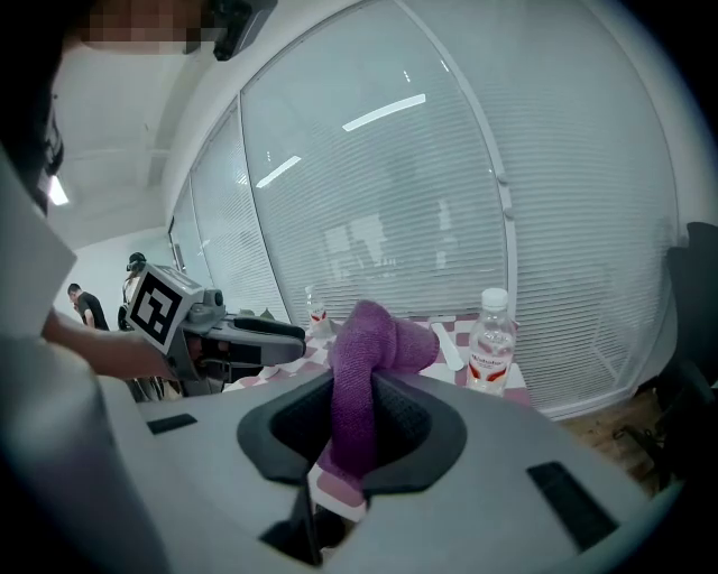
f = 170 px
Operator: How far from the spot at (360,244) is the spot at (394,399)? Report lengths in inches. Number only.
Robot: 25.0
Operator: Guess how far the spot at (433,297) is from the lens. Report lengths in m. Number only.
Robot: 0.607
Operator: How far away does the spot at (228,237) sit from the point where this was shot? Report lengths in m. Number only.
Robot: 1.074
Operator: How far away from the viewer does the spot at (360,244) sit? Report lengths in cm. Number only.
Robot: 67.0
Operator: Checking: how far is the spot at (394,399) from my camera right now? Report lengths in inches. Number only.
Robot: 2.9
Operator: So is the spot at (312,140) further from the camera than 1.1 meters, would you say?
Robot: No
